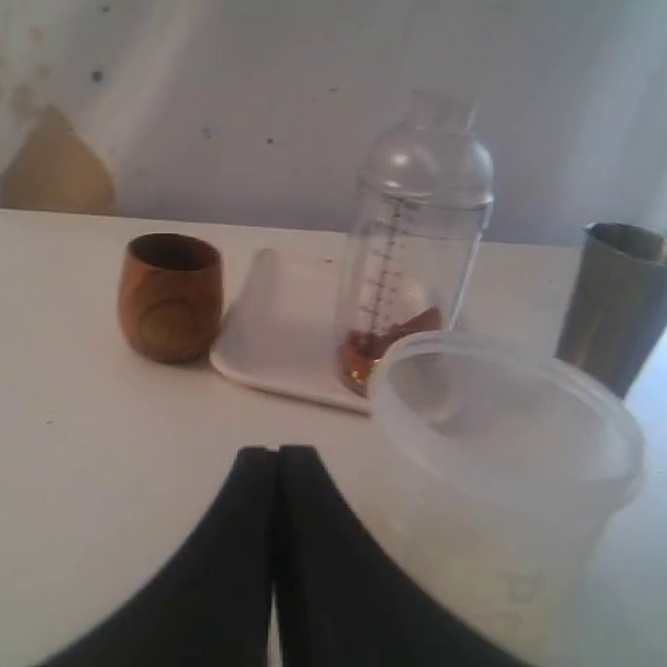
Would a ruler show the wooden cup at (171, 281) as wider than 2 inches?
Options: No | Yes
-> Yes
Which is the far one, the measuring cup at (500, 521) or the wooden cup at (171, 281)?
Options: the measuring cup | the wooden cup
-> the wooden cup
